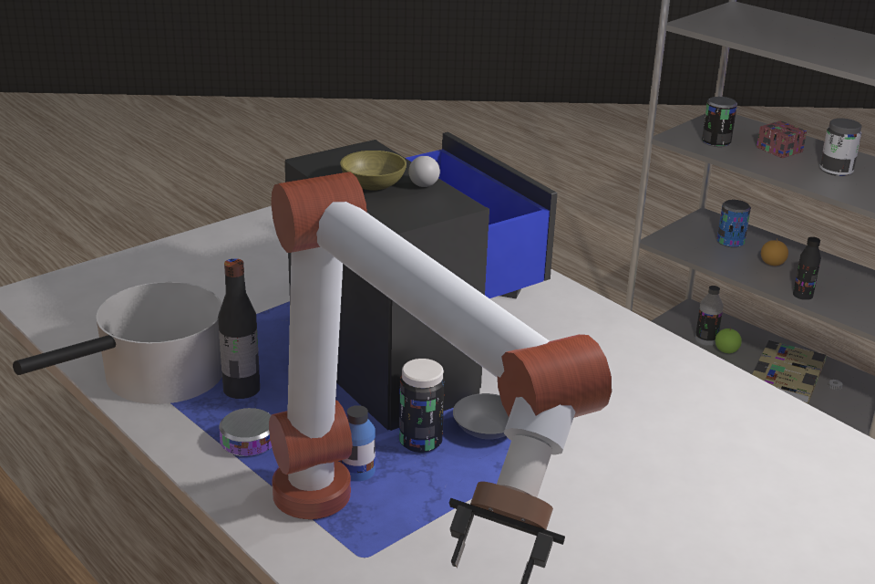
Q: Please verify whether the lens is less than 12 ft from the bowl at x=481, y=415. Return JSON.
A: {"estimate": true}
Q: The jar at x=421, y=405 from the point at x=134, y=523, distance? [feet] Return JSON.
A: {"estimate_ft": 3.6}
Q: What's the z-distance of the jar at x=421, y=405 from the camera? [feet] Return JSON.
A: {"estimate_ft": 5.8}
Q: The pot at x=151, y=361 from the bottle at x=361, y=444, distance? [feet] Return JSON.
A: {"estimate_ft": 1.3}
